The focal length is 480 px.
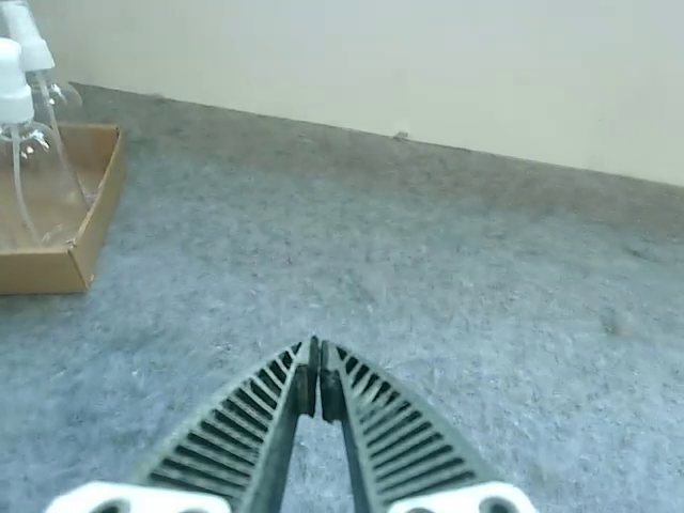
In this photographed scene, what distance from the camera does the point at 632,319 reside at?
0.37 metres

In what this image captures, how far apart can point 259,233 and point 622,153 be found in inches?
14.87

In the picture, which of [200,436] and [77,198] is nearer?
[200,436]

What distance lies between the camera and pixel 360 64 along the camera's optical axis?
0.47m

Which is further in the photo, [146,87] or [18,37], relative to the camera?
[146,87]

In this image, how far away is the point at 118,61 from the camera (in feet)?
1.65

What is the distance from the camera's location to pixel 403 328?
0.34 metres

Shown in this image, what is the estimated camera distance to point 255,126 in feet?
1.65

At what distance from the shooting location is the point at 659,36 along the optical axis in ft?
1.37

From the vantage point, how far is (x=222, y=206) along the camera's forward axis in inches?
16.12

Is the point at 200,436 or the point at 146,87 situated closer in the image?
the point at 200,436

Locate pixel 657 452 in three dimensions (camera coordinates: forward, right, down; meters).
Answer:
(0.296, 0.186, 0.120)

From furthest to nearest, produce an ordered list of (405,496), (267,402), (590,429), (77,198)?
(77,198) → (590,429) → (267,402) → (405,496)

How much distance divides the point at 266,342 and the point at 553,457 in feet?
0.62

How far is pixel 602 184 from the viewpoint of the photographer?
0.50 m

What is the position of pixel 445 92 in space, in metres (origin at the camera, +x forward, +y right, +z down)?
(0.477, 0.090, -0.163)

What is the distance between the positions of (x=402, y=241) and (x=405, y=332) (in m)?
0.09

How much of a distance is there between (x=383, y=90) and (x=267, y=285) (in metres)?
0.25

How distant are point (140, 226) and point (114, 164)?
0.05m

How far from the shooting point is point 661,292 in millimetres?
397

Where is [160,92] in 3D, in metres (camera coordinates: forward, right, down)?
(0.519, -0.208, -0.177)

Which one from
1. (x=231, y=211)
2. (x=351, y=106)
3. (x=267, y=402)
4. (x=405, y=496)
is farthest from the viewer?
(x=351, y=106)

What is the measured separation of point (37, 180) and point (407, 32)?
12.82 inches
